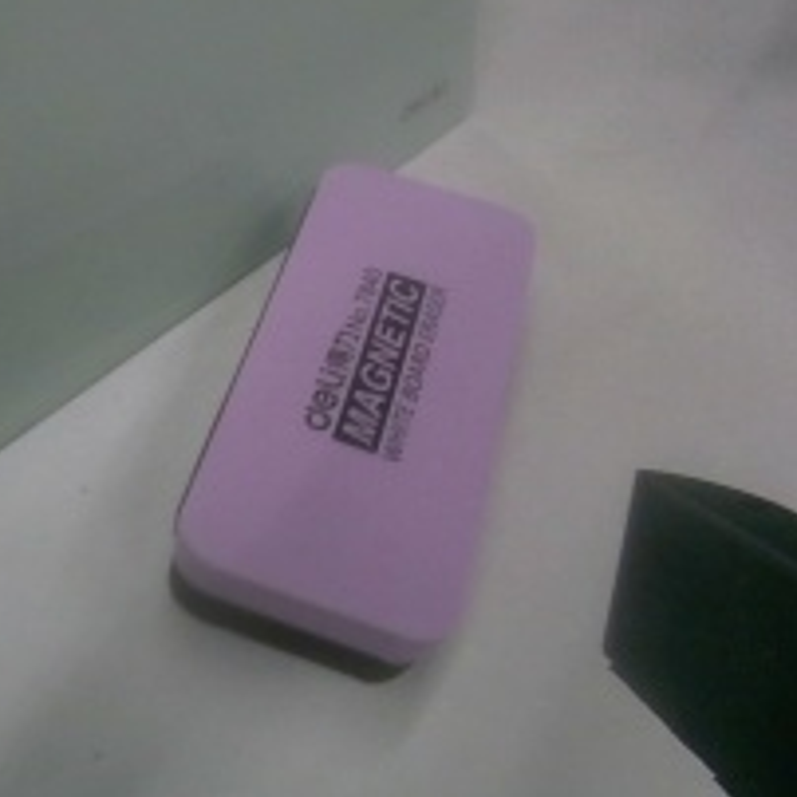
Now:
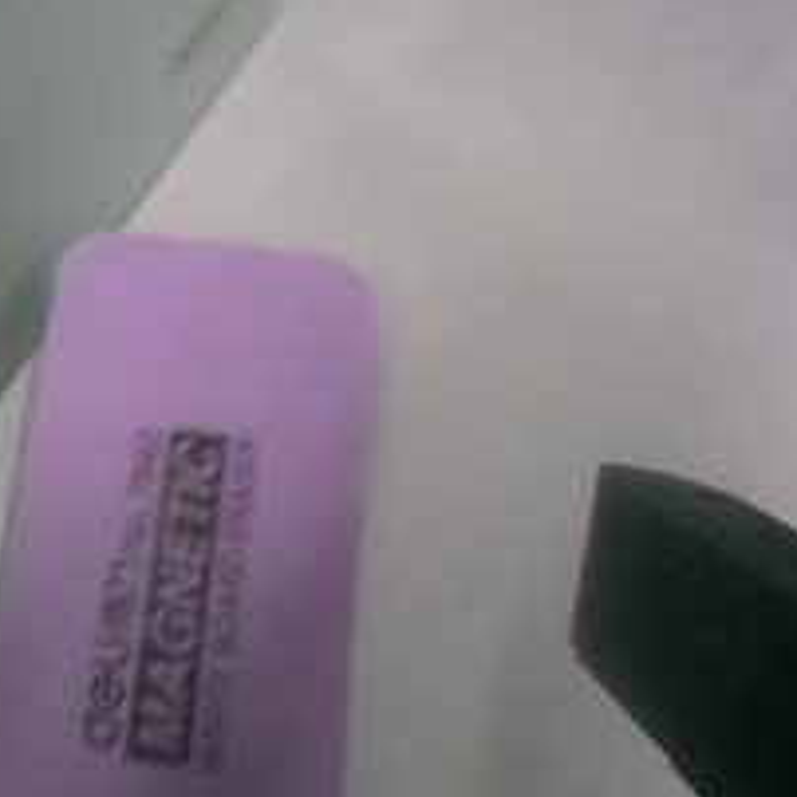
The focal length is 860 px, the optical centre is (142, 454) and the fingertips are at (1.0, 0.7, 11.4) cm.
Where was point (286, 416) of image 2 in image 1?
[469, 283]
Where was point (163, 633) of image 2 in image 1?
[369, 376]
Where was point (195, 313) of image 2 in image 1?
[413, 217]
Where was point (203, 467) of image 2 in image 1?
[408, 296]
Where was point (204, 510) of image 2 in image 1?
[405, 318]
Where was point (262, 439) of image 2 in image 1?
[450, 291]
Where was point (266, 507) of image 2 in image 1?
[448, 326]
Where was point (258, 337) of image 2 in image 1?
[454, 238]
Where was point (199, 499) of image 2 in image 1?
[402, 311]
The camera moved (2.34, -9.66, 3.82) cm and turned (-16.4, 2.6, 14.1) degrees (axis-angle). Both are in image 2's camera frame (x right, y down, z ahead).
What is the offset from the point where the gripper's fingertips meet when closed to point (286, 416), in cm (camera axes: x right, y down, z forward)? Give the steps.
In image 1: (469, 283)
Lens distortion: small
Corrected for the turn = (469, 283) rotated by (16.4, -2.6, -14.1) degrees = (373, -71)
Parallax in y = -71 - 416 = -487 px
Pixels from centre = -71 - 454 = -525 px
Depth = (focal length * move down - pixels from centre * move ahead) / parallax = (860 * (-9.66) - (-525) * 3.82) / (-487) = (-8307.6 - (-2005.5)) / (-487) = -6302.1 / (-487) = 12.9 cm
Right of the camera = (x - centre x) * depth / focal length = (286 - 142) * 12.9 / 860 = 2.2 cm
Down from the camera = (y - centre y) * depth / focal length = (416 - 454) * 12.9 / 860 = -0.6 cm
From the fingertips = (right, down, depth) - fingertips = (2.2, -0.6, 12.9) - (1.0, 0.7, 11.4) = (1.2, -1.3, 1.5) cm
Between the fingers? no
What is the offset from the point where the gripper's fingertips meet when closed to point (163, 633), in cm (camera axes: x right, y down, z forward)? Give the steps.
In image 1: (369, 376)
Lens distortion: small
Corrected for the turn = (369, 376) rotated by (16.4, -2.6, -14.1) degrees = (285, 65)
Parallax in y = 65 - 633 = -568 px
Pixels from centre = 65 - 454 = -389 px
Depth = (focal length * move down - pixels from centre * move ahead) / parallax = (860 * (-9.66) - (-389) * 3.82) / (-568) = (-8307.6 - (-1485.98)) / (-568) = -6821.62 / (-568) = 12.0 cm
Right of the camera = (x - centre x) * depth / focal length = (163 - 142) * 12.0 / 860 = 0.3 cm
Down from the camera = (y - centre y) * depth / focal length = (633 - 454) * 12.0 / 860 = 2.5 cm
From the fingertips = (right, down, depth) - fingertips = (0.3, 2.5, 12.0) - (1.0, 0.7, 11.4) = (-0.7, 1.8, 0.6) cm
Between the fingers? no
